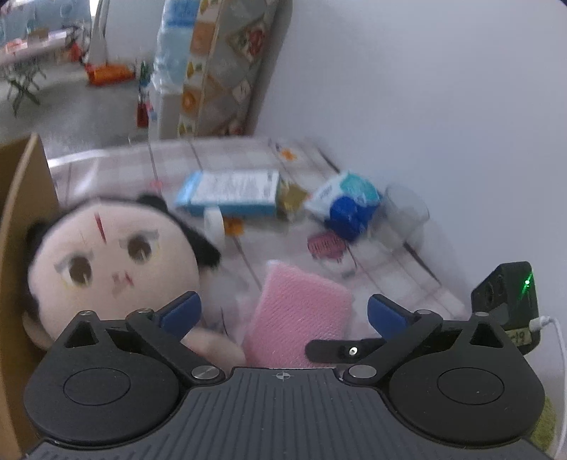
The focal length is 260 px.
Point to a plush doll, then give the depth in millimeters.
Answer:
(106, 262), 135 millimeters

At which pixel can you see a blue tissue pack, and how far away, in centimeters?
[344,202], 34.9 centimeters

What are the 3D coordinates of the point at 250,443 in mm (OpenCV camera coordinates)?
(-6, 40, 39)

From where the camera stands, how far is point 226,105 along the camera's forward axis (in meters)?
0.627

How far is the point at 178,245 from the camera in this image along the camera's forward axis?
7.05 inches

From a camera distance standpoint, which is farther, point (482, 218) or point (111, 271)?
point (482, 218)

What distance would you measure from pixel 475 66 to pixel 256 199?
0.360m

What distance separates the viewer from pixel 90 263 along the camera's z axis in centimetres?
12.9

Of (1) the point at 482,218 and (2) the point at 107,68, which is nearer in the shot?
(1) the point at 482,218

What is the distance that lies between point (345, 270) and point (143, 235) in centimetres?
24.3

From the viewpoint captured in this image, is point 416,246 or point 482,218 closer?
point 482,218

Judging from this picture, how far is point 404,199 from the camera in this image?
0.365 meters

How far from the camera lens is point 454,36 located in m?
0.245

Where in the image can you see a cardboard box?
(21, 212)

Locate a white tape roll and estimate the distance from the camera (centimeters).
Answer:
[214,223], 26.4 centimeters

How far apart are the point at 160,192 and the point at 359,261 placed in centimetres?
28.3

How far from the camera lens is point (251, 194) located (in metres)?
0.306

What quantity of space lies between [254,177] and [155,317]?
26.0cm

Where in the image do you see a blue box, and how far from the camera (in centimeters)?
[230, 193], 31.0 centimeters

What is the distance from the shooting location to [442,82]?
0.960 ft

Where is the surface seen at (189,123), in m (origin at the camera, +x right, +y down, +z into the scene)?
(-0.271, -0.315, 0.674)

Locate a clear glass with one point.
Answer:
[404,216]

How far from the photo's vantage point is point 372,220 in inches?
14.36
